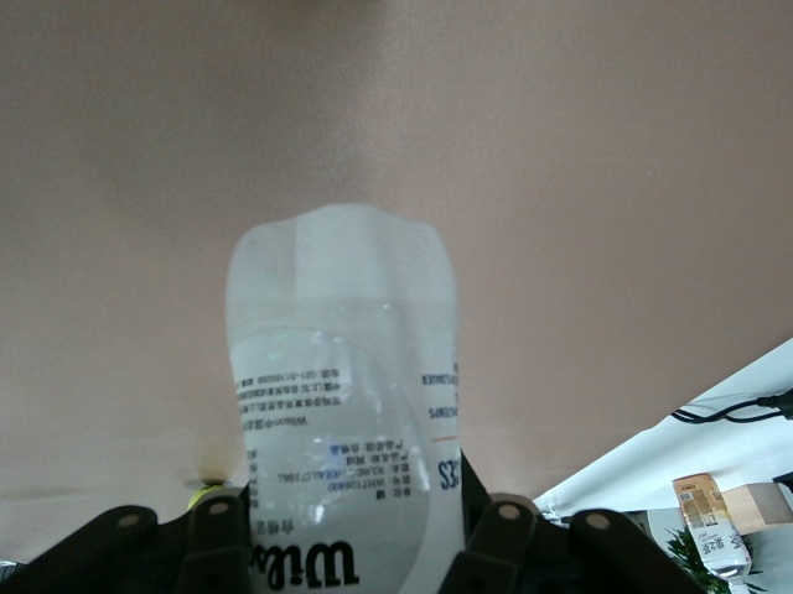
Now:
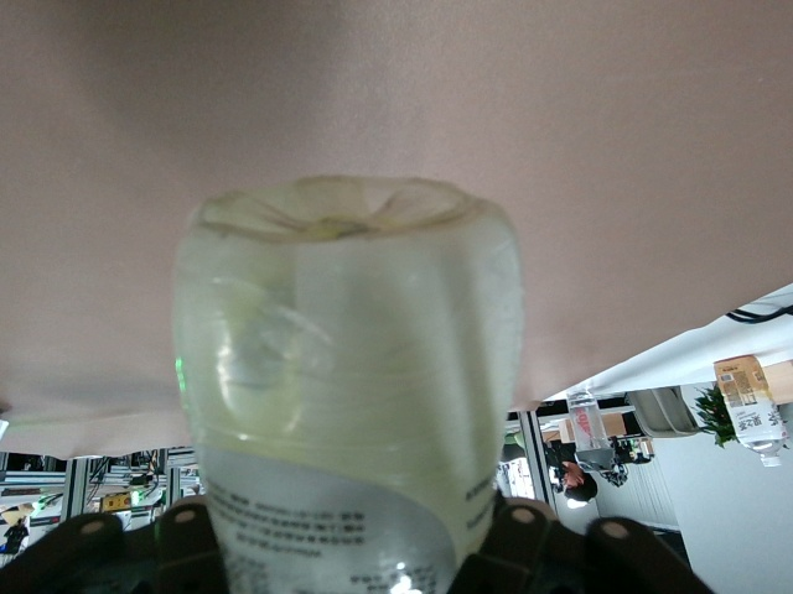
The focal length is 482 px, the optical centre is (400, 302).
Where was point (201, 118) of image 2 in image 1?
[219, 156]
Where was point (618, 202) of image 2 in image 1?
[556, 273]
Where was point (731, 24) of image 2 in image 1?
[617, 125]
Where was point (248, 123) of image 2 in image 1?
[255, 165]
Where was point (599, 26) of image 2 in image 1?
[524, 115]
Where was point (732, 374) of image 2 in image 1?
[691, 493]
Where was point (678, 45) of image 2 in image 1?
[583, 136]
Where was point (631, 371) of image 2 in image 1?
[592, 486]
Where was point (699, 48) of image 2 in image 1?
[598, 141]
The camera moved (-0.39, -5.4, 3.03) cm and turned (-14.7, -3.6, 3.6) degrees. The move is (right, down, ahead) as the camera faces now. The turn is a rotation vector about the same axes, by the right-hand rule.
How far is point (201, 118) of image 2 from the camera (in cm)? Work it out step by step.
Same point in image 1: (219, 156)
Lens distortion: small
Corrected for the turn = (219, 156) rotated by (14.7, 3.6, -3.6) degrees = (220, 24)
Disparity in y = 24 - 118 = -94 px
Pixels from centre = 24 - 302 = -278 px
Depth = (focal length * move down - pixels from centre * move ahead) / disparity = (482 * (-5.4) - (-278) * 3.03) / (-94) = (-2602.8 - (-842.34)) / (-94) = -1760.46 / (-94) = 18.7 cm
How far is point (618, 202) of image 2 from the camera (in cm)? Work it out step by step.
Same point in image 1: (556, 273)
Lens distortion: small
Corrected for the turn = (556, 273) rotated by (14.7, 3.6, -3.6) degrees = (593, 130)
Disparity in y = 130 - 202 = -72 px
Pixels from centre = 130 - 302 = -172 px
Depth = (focal length * move down - pixels from centre * move ahead) / disparity = (482 * (-5.4) - (-172) * 3.03) / (-72) = (-2602.8 - (-521.16)) / (-72) = -2081.64 / (-72) = 28.9 cm
